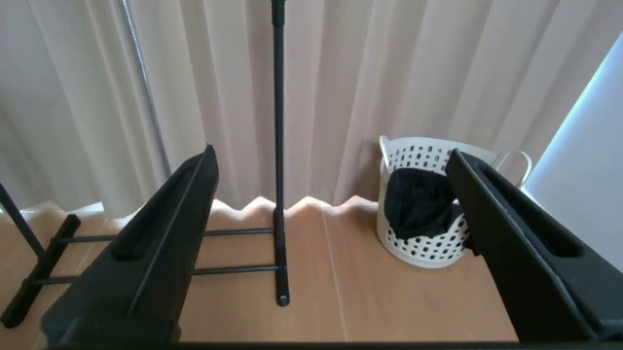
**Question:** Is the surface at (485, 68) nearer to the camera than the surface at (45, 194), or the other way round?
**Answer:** surface at (485, 68)

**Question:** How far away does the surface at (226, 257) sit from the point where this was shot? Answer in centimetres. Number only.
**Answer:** 108.5

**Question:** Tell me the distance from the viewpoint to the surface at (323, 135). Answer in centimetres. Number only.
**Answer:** 112.6

